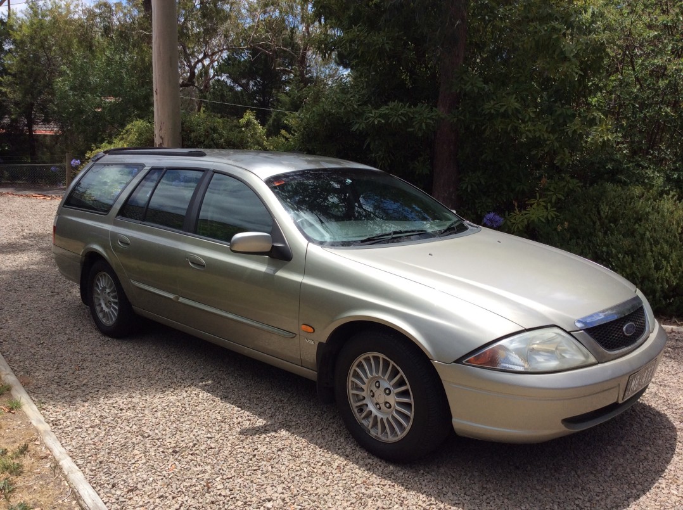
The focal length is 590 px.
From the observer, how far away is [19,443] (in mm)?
3498

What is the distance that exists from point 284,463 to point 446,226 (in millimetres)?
2086

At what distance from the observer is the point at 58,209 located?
5.82 metres

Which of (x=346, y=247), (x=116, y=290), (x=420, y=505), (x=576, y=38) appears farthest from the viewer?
(x=576, y=38)

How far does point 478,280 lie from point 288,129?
2704 centimetres

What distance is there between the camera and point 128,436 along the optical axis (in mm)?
3656

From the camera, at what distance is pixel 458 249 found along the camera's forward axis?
12.7ft

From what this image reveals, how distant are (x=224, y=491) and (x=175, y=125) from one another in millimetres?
6915

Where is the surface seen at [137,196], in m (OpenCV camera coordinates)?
(-1.77, -0.51, 5.09)

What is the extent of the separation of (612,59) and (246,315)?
23.8 ft

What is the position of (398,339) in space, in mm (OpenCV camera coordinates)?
(311, 457, 3195)

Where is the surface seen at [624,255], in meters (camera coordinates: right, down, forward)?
(3.00, 0.00, 6.25)

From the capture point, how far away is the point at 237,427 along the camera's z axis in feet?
12.4

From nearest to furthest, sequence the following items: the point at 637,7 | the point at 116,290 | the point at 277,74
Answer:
the point at 116,290 → the point at 637,7 → the point at 277,74

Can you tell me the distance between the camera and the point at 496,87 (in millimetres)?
7469

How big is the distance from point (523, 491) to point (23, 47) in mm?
32068

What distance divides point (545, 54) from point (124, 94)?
61.4 ft

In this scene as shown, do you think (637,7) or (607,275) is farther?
(637,7)

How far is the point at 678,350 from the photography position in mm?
5078

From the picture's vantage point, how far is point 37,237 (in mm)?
11391

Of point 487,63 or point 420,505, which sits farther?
point 487,63

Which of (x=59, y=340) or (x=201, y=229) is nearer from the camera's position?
(x=201, y=229)

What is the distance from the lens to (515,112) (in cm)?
707
